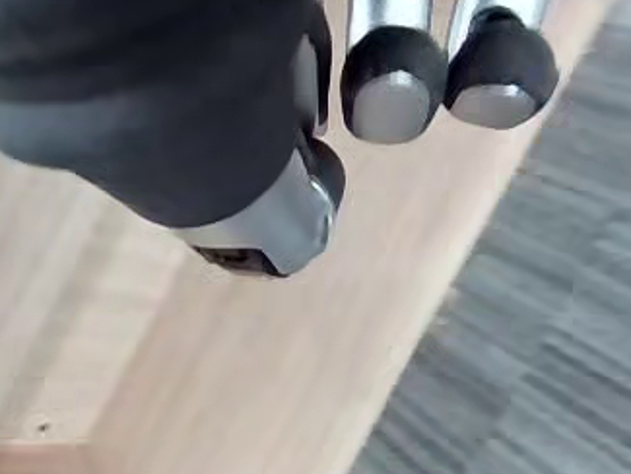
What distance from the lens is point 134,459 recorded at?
2.593ft

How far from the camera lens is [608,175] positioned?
60.0 cm

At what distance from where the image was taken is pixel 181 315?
2.656 ft

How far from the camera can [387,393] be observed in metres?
0.68

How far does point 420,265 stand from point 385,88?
55.4cm

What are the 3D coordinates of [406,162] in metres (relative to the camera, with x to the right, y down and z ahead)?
(0.106, -0.087, 0.672)

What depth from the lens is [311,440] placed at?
2.192 feet

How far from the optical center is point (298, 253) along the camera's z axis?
106 millimetres

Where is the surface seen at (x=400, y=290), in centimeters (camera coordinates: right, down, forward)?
(9.3, 5.8, 64.9)

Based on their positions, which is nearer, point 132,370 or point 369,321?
point 369,321

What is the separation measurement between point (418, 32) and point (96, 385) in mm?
802

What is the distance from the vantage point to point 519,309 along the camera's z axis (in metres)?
0.62

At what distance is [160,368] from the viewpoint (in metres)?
0.81

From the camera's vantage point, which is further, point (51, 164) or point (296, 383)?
point (296, 383)

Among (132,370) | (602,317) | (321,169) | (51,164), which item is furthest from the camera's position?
(132,370)

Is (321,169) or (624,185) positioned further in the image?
(624,185)

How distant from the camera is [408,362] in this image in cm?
67.8

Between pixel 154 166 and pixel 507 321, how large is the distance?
2.006 ft

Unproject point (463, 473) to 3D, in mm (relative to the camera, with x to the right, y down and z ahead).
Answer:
(150, 239, 620)

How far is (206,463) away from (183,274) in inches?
9.71

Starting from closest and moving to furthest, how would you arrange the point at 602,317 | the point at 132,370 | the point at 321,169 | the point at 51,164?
the point at 51,164 → the point at 321,169 → the point at 602,317 → the point at 132,370

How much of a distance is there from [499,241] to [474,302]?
72 millimetres

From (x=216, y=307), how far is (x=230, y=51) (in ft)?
2.42
